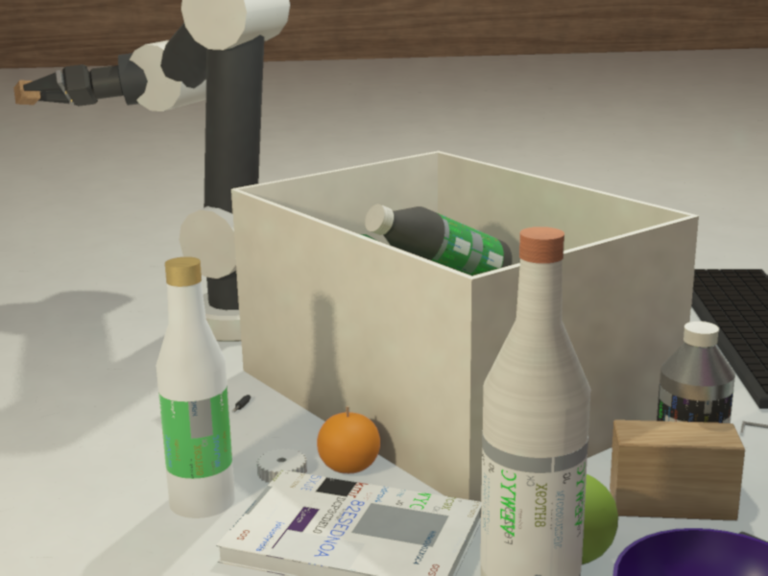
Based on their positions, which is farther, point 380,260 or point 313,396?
point 313,396

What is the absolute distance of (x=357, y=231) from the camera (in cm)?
130.3

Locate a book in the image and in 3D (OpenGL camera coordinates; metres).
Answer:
(349, 530), at (-0.029, -0.205, -0.900)

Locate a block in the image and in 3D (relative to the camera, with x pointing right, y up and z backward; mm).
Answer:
(25,95), at (-474, 254, -1409)

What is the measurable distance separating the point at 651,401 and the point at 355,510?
13.56 inches

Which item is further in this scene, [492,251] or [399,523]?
[492,251]

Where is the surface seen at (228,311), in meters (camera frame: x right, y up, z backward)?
(-0.196, -0.030, -1.347)

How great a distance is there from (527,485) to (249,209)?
53.3cm

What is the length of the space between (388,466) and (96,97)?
698 mm

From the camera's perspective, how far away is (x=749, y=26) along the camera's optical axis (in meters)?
3.968

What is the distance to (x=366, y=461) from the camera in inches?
39.51

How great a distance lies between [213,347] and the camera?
0.922 m

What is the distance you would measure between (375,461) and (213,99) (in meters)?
0.488

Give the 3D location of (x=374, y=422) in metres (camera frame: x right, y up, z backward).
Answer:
(-0.009, -0.133, -1.051)

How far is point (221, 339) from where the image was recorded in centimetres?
133.9

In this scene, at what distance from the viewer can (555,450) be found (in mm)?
738

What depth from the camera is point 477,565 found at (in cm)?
87.7

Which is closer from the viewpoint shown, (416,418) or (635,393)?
(416,418)

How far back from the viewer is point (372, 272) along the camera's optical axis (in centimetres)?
99.9
